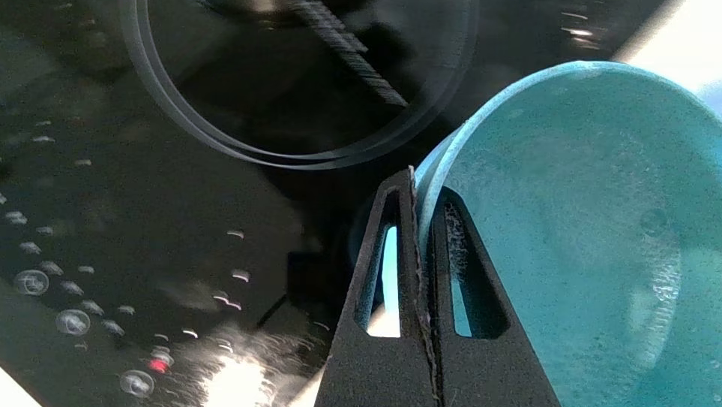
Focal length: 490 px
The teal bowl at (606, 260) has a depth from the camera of 16.2 centimetres.
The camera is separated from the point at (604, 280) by 16.1 centimetres.
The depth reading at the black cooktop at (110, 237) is 25.4 centimetres.
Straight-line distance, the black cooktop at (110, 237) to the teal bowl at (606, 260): 23.4 centimetres.
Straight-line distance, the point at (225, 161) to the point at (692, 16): 29.4 centimetres.
